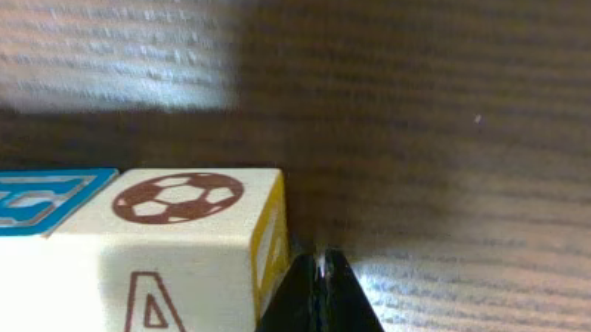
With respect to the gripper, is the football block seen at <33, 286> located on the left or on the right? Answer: left
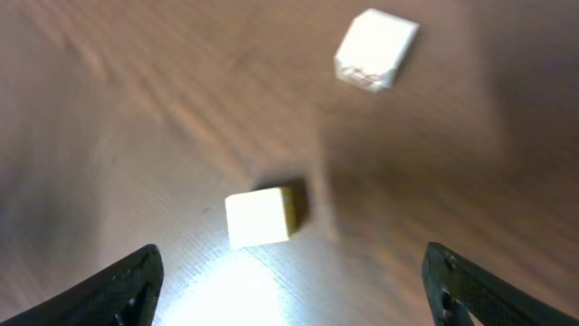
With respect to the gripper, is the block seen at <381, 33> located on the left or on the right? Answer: right
